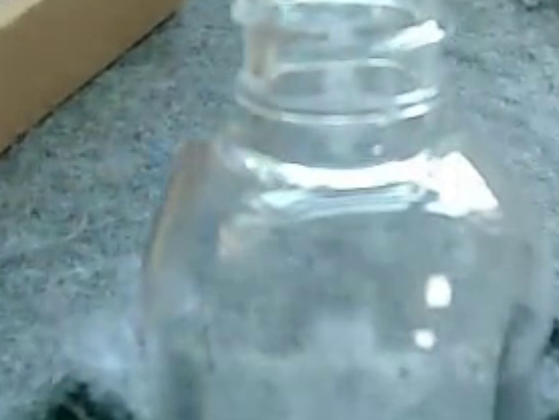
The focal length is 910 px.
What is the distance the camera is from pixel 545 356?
11.4 cm

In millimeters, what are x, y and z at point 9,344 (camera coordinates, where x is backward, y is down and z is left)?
(-180, 27, 54)

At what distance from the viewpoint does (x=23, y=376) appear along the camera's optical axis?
0.177 m

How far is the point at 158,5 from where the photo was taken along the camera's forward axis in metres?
0.224

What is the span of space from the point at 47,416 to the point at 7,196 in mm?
103

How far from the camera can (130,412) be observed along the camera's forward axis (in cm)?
11.1

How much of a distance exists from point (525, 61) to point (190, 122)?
3.78 inches

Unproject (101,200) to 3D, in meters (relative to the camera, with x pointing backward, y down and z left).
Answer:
(-0.203, -0.002, 0.040)

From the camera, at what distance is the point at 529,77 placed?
0.248m

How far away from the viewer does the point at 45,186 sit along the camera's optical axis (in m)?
0.202

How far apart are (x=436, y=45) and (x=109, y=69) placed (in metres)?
0.084

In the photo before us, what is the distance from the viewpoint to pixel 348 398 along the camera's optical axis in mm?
109

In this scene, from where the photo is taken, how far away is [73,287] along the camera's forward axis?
190 mm

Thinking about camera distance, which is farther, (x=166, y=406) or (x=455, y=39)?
(x=455, y=39)

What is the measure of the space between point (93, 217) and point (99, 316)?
0.024 m

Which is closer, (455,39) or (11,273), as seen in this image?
(11,273)

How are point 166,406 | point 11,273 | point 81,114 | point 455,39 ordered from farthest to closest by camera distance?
point 455,39 > point 81,114 > point 11,273 > point 166,406

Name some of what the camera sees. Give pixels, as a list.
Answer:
- clear uncapped bottle (336, 305)
